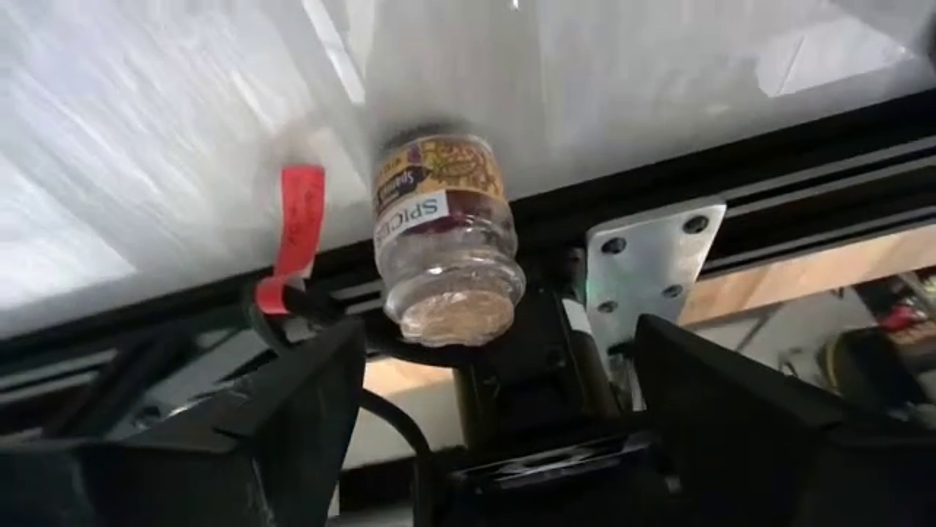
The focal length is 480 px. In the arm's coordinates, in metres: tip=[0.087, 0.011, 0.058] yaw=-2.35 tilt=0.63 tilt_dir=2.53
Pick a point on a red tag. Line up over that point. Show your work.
Red tag: at (293, 233)
Going straight down, the gripper lands at: (484, 202)
Gap right in the image ≈ -0.059 m
Gap up in the image ≈ -0.019 m
Image right, in the arm's axes = (cos(yaw), sin(yaw)) = (cos(-2.35), sin(-2.35)) = (-0.703, -0.711)
Image up, in the arm's axes = (-sin(yaw), cos(yaw)) = (0.711, -0.703)
Move = gap right × image right + gap up × image up = -0.059 × (-0.703, -0.711) + (-0.019) × (0.711, -0.703) = (0.028, 0.055) m
Target = tip + move = (0.087, 0.011) + (0.028, 0.055) = (0.115, 0.066) m
Length of the move = √(0.028² + 0.055²) = 0.062 m
Already lined up (within 0.02 m)? 0.062 ≥ 0.02, so no
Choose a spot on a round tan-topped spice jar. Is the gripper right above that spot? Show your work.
Round tan-topped spice jar: at (445, 240)
Going straight down, the gripper lands at: (484, 202)
Gap right in the image ≈ -0.013 m
Gap up in the image ≈ 0.003 m
Image right, in the arm's axes = (cos(yaw), sin(yaw)) = (cos(-2.35), sin(-2.35)) = (-0.703, -0.711)
Image up, in the arm's axes = (-sin(yaw), cos(yaw)) = (0.711, -0.703)
Move = gap right × image right + gap up × image up = -0.013 × (-0.703, -0.711) + 0.003 × (0.711, -0.703) = (0.011, 0.007) m
Target = tip + move = (0.087, 0.011) + (0.011, 0.007) = (0.098, 0.018) m
Length of the move = √(0.011² + 0.007²) = 0.013 m
Lined up (within 0.02 m)? 0.013 < 0.02, so yes
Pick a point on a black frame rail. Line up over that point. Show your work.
Black frame rail: at (702, 161)
Going straight down, the gripper lands at: (484, 202)
Gap right in the image ≈ 0.086 m
Gap up in the image ≈ -0.022 m (measured parallel to the ground, though from here the point appears above the landing spot)
Image right, in the arm's axes = (cos(yaw), sin(yaw)) = (cos(-2.35), sin(-2.35)) = (-0.703, -0.711)
Image up, in the arm's axes = (-sin(yaw), cos(yaw)) = (0.711, -0.703)
Move = gap right × image right + gap up × image up = 0.086 × (-0.703, -0.711) + (-0.022) × (0.711, -0.703) = (-0.076, -0.046) m
Target = tip + move = (0.087, 0.011) + (-0.076, -0.046) = (0.011, -0.035) m
Length of the move = √((-0.076)² + (-0.046)²) = 0.089 m
Already lined up (within 0.02 m)? 0.089 ≥ 0.02, so no
